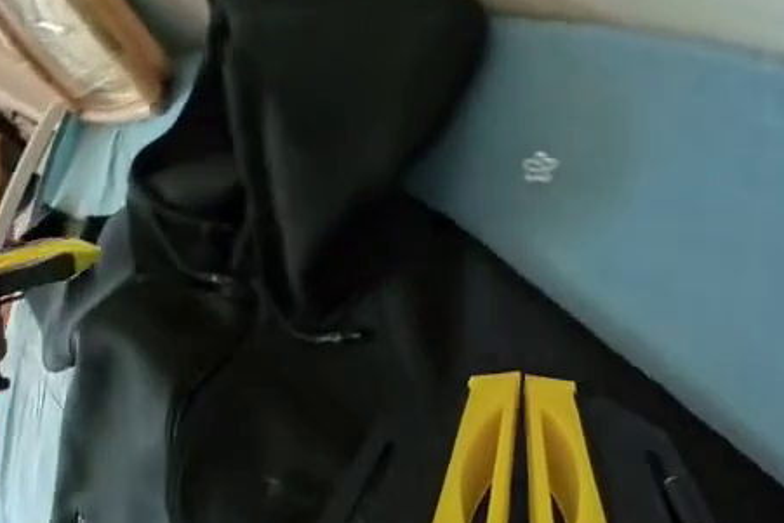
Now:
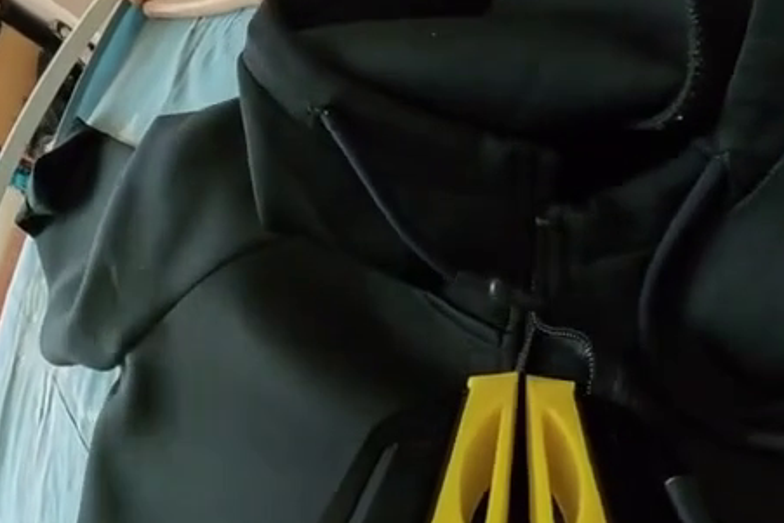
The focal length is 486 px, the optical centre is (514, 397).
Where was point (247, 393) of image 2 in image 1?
[147, 354]
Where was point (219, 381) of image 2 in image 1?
[135, 351]
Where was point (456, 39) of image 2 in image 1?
[195, 173]
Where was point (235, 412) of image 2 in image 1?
[142, 365]
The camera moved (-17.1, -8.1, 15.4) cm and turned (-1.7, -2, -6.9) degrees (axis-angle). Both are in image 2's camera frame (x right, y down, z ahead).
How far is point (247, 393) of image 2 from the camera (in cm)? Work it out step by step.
In image 1: (147, 354)
Lens distortion: too large to triangulate
Estimated depth ≈ 19.6 cm
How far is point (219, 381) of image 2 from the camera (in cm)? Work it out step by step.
In image 1: (135, 351)
Lens distortion: too large to triangulate
Estimated depth ≈ 20.2 cm
